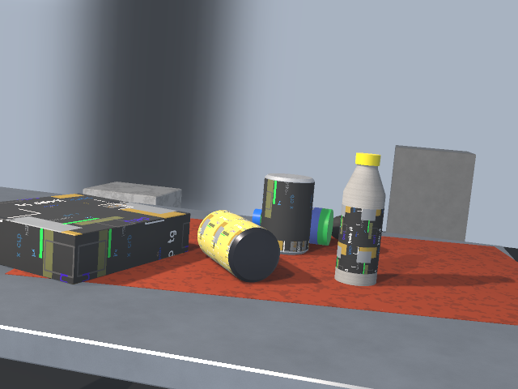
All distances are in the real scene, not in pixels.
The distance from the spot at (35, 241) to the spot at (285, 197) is 13.5in.
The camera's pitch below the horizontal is 8°.
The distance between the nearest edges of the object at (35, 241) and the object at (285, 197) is 4.4in.
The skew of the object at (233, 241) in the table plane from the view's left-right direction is 66°.
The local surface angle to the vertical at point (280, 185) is 1°.
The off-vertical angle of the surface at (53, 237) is 0°.
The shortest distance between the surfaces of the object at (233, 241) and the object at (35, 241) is 1.1in.
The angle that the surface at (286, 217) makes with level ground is 90°.
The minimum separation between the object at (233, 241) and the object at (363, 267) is 3.1in.
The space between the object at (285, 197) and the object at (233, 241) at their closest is 2.3in.
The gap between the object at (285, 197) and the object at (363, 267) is 4.0in.
